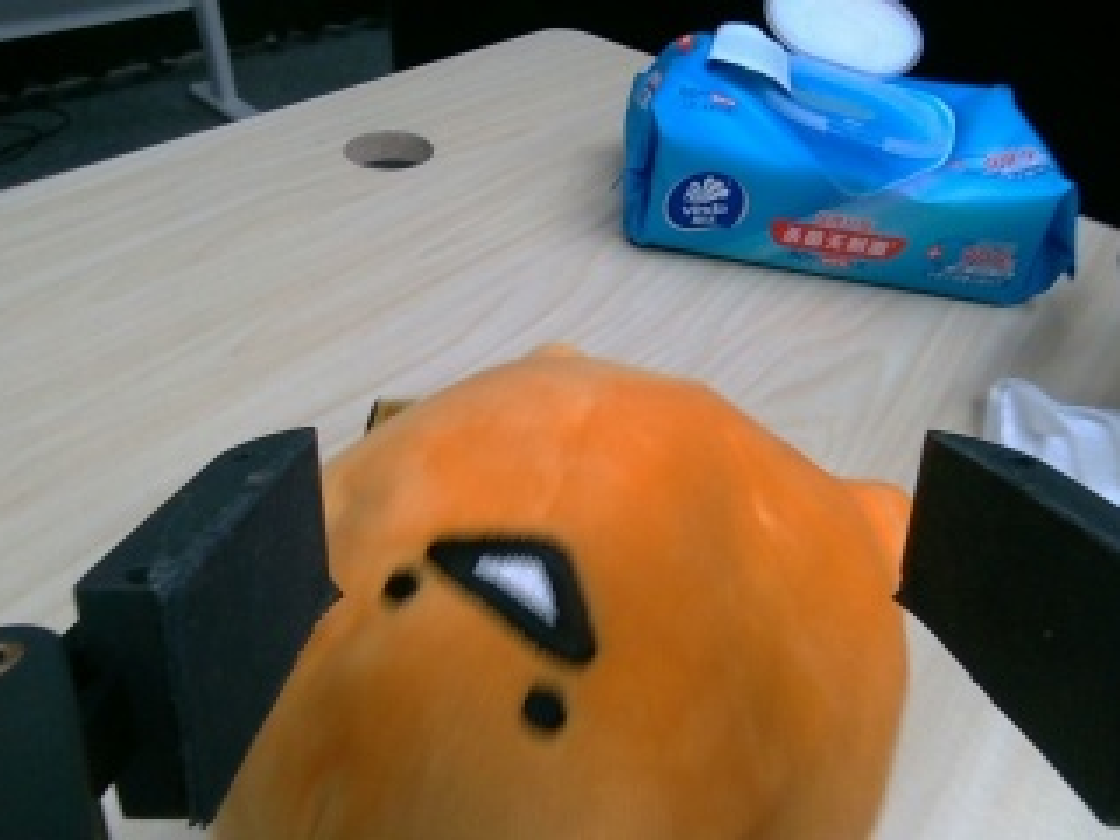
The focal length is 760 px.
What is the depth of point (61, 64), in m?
1.862
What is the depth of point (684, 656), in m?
0.109
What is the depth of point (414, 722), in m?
0.101
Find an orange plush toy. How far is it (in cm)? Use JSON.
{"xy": [603, 656], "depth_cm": 10.5}
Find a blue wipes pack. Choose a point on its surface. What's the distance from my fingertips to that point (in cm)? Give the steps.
Where the fingertips would meet: at (618, 464), depth ≈ 11.2 cm
Blue wipes pack: at (813, 166), depth ≈ 32.3 cm
Ahead = object depth - fingertip depth = 32.3 - 11.2 = 21.1 cm
Right of the fingertips ≈ 10.4 cm
Down from the fingertips ≈ -11.5 cm
Total distance = √(ahead² + right² + down²) = √(21.1² + 10.4² + (-11.5)²) = 26.2 cm
